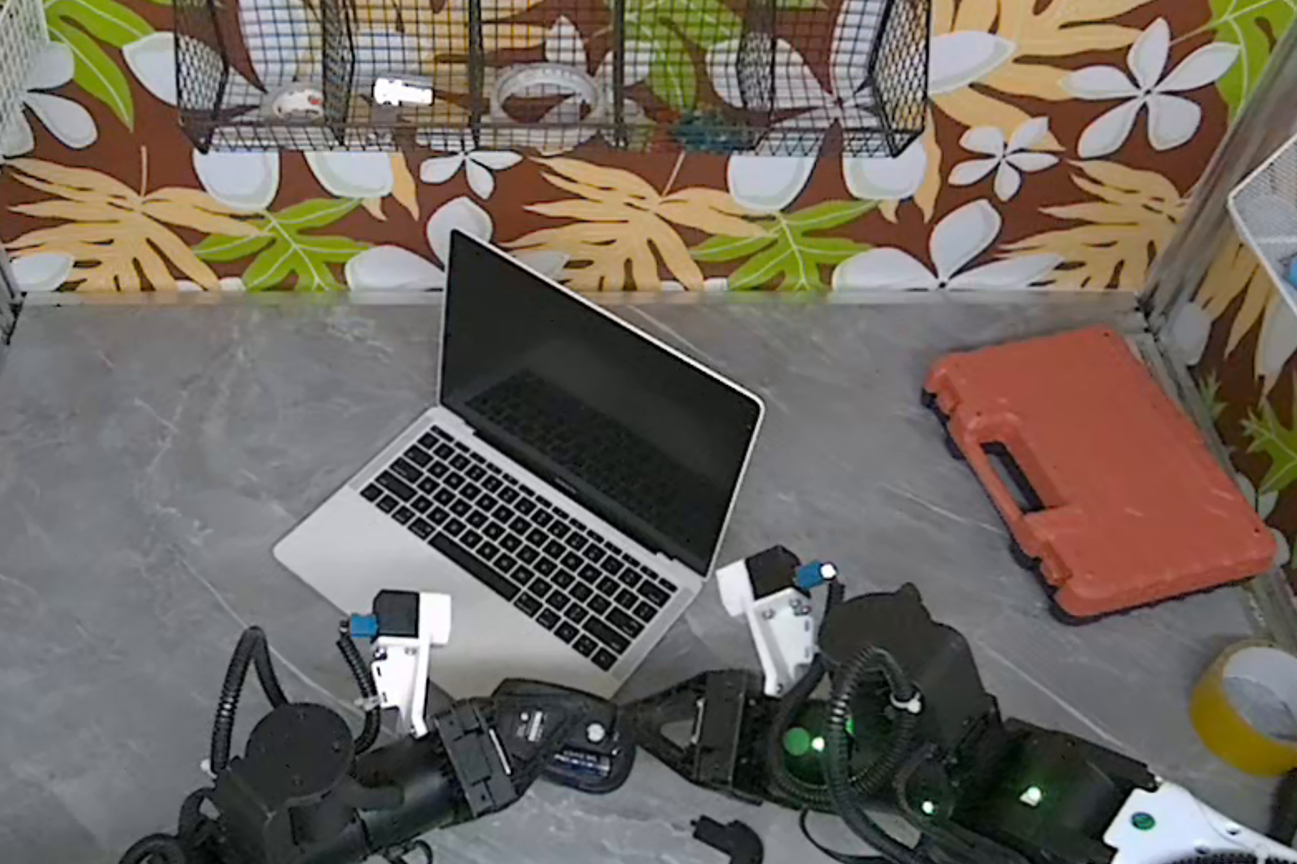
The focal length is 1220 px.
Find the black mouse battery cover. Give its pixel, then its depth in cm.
(738, 841), 88.2 cm
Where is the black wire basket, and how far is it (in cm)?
(340, 17), 97.9 cm
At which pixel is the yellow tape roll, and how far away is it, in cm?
(1259, 708), 95.1 cm
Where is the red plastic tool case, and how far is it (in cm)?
(1098, 493), 101.5 cm
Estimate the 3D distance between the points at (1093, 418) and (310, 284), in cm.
76.1
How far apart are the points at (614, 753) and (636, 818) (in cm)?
17.1
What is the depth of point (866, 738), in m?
0.618
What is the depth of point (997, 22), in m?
1.021
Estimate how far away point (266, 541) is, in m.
1.044
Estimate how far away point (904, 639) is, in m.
0.593
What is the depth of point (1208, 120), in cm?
109.6
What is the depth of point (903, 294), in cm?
125.9
